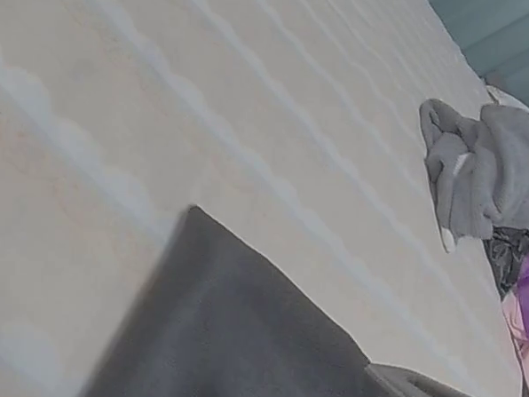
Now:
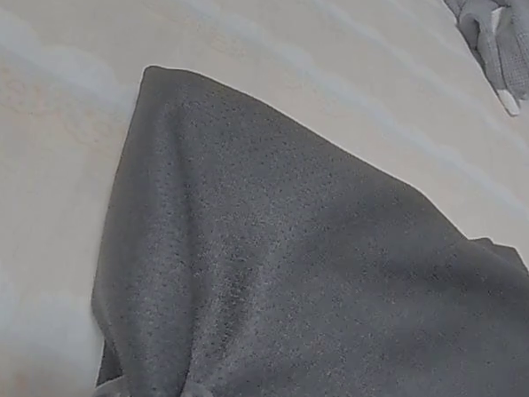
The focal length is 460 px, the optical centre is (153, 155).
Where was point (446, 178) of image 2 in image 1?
[371, 308]
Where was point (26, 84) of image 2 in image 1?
[89, 202]
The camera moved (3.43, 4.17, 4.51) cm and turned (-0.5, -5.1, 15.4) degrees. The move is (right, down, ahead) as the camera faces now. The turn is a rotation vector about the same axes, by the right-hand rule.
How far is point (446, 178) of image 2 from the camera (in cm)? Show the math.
Same point in image 1: (371, 308)
Lens distortion: too large to triangulate
Depth by eye: about 22.0 cm
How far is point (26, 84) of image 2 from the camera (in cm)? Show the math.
Same point in image 1: (89, 202)
Lens distortion: small
With the camera's turn undone = (89, 202) rotated by (0.5, 5.1, -15.4) degrees = (144, 207)
Shift in y = 207 - 84 = 123 px
Pixels from centre = 207 - 155 = 52 px
Depth = (focal length * move down - pixels from centre * move ahead) / shift = (460 * 4.17 - 52 * 4.51) / 123 = (1918.2 - 234.52) / 123 = 1683.68 / 123 = 13.7 cm
